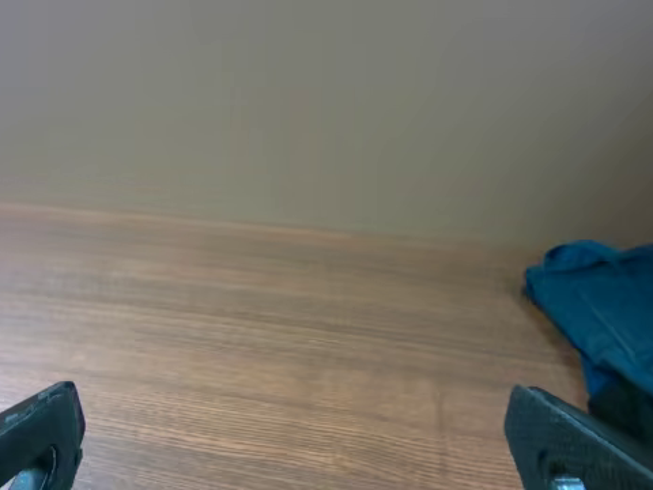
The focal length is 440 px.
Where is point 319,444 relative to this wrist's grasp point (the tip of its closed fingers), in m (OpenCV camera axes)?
(0.000, 0.105, 0.213)

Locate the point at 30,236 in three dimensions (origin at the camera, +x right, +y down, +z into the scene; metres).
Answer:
(-0.391, -0.012, 0.560)

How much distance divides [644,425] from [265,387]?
0.268 meters

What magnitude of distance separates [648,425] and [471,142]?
14.20 inches

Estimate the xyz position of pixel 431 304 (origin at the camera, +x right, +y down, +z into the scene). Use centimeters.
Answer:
(11.2, 6.3, 47.7)

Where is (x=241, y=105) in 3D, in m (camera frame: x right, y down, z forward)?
(-0.110, -0.180, 0.566)

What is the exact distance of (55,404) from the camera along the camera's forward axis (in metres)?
0.081

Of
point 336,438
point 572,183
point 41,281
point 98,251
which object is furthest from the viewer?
point 572,183

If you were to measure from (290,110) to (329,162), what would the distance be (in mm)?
84

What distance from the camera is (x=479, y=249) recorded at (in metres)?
0.606

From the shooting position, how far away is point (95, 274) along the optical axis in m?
0.488

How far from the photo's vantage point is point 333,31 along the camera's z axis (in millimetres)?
518

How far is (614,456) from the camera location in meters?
0.067

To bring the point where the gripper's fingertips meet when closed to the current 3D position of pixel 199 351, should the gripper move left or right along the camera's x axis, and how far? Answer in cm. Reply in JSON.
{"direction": "left", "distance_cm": 10.7}

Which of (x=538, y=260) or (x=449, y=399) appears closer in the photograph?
(x=449, y=399)

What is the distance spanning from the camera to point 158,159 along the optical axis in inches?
23.97

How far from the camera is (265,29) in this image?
52.1 cm

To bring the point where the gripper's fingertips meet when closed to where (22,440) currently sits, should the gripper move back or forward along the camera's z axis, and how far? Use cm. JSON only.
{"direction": "back", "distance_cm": 2.4}

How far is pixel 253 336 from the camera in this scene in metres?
0.407

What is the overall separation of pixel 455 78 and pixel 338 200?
211 mm

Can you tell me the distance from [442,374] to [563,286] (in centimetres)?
18.5

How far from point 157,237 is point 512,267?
46.0 centimetres

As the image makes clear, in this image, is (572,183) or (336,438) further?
(572,183)

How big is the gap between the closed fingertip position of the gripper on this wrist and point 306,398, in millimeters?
265

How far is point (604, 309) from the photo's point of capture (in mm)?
422

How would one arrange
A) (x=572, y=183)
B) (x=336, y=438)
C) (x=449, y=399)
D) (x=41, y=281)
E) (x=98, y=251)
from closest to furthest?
(x=336, y=438) → (x=449, y=399) → (x=41, y=281) → (x=98, y=251) → (x=572, y=183)
